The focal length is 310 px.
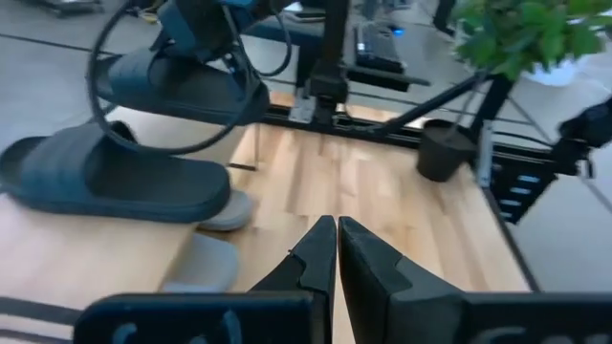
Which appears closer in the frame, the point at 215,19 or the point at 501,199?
the point at 215,19

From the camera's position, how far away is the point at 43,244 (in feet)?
0.89

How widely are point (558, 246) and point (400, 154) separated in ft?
5.34

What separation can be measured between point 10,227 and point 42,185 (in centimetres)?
4.9

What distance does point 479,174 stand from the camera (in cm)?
70.1

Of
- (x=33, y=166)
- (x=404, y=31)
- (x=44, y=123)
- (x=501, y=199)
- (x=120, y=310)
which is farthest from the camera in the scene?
(x=44, y=123)

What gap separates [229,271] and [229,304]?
40.4cm

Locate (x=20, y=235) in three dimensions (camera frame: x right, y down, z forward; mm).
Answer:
(-258, 54, 275)

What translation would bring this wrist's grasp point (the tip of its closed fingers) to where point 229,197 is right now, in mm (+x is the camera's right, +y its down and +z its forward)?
(-93, 4, 214)

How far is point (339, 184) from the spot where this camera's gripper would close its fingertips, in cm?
51.3

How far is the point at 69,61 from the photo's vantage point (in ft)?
8.62

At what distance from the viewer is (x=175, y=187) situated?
0.31 m

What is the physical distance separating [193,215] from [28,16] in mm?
4429

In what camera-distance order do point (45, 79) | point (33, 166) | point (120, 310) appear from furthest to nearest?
point (45, 79)
point (33, 166)
point (120, 310)

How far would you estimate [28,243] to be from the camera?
270mm

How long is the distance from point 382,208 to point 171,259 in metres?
0.40

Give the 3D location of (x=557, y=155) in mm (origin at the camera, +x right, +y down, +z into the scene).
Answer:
(595, -48, 734)

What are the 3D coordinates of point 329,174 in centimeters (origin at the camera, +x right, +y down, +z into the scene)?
(4.2, -0.2, 64.0)

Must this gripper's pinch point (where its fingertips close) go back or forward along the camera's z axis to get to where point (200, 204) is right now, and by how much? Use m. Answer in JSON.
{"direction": "forward", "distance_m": 0.186}

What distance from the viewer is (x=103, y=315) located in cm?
3.5

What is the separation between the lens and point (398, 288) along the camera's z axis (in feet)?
0.19

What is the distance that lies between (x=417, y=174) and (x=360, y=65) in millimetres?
459

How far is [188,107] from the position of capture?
1.028 ft

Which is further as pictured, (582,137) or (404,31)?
(404,31)

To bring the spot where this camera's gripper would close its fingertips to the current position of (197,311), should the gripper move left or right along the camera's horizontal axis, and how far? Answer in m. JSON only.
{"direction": "left", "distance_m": 0.023}

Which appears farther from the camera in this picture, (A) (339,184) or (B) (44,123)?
(B) (44,123)

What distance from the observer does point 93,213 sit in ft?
0.97
